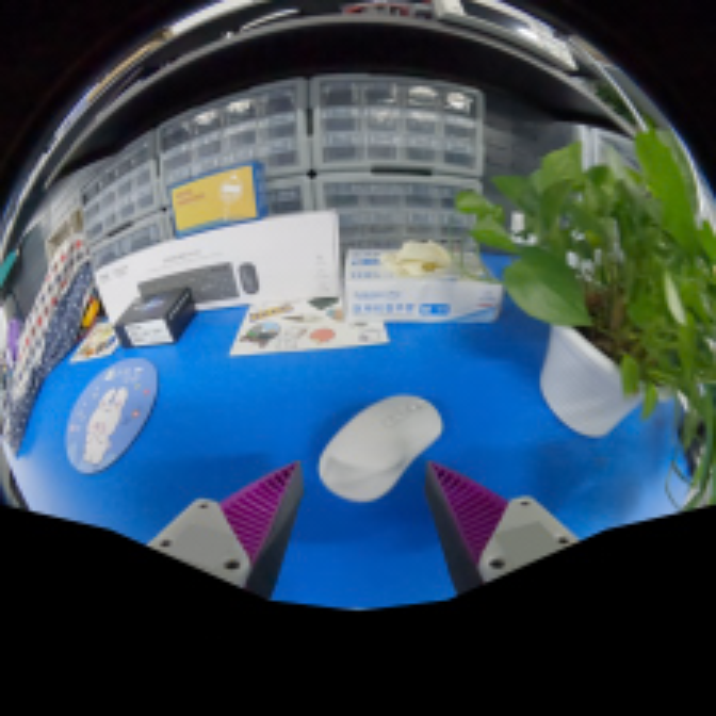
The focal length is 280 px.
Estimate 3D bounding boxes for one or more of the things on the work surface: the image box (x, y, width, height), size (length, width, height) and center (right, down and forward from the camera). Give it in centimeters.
1. white computer mouse: [320, 396, 124, 106], [11.1, 5.5, 3.5], [2.2, 7.1, 22.0] cm

